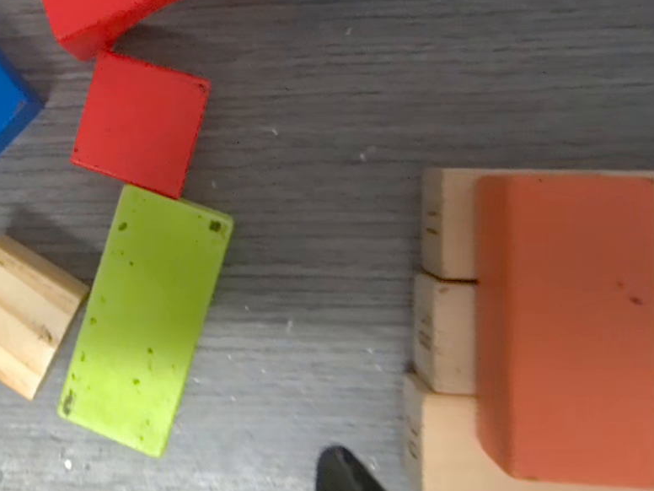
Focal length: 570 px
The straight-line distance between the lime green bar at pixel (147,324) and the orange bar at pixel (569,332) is 9.0 cm.
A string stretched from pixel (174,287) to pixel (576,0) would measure 12.0 cm.
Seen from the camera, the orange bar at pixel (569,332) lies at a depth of 14.0 cm.
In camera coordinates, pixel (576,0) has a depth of 16.0 cm.
